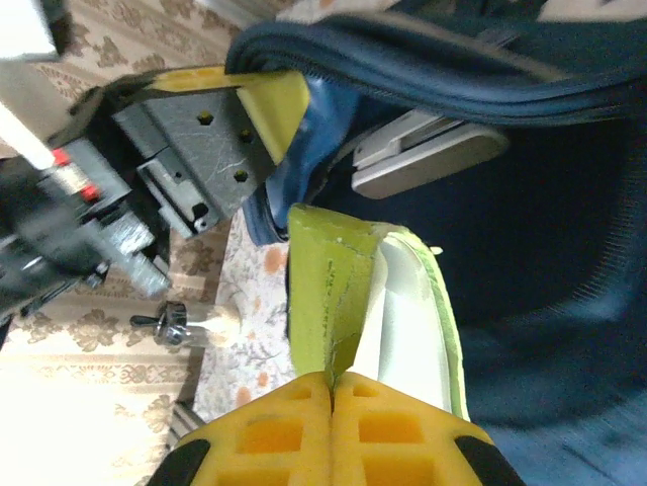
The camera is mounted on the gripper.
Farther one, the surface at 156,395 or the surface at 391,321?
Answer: I think the surface at 156,395.
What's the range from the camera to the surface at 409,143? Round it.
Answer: Maybe 24 centimeters.
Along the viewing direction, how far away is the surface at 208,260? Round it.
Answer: That's 73 centimeters.
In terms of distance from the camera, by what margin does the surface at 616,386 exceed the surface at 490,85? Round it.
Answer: I'd say 4 centimeters.
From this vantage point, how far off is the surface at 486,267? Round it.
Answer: The camera is 20 centimeters from the surface at 486,267.
